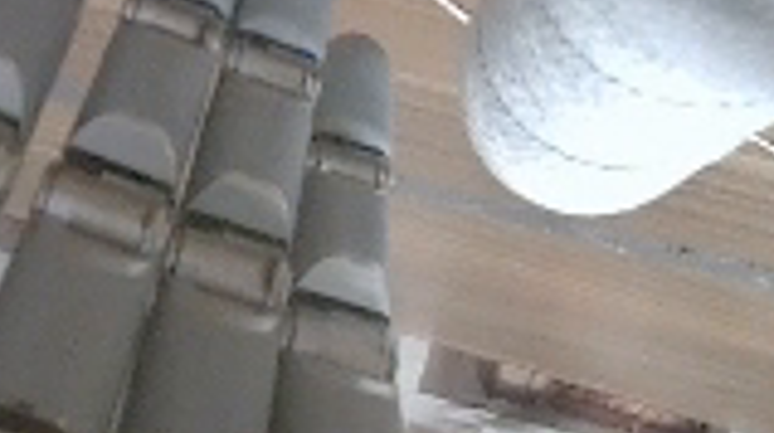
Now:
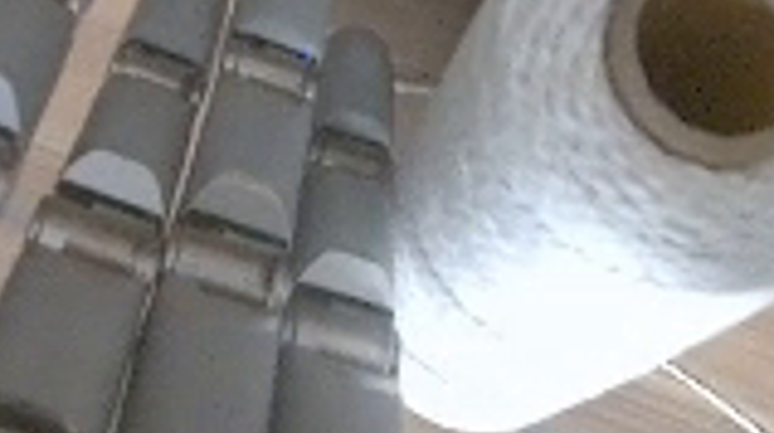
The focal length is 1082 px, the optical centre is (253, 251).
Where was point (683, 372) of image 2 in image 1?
out of view
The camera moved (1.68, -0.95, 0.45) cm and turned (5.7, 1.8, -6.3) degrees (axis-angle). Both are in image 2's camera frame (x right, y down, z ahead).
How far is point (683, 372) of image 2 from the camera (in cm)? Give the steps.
In image 1: out of view, so can't triangulate
Depth ≈ 26.2 cm
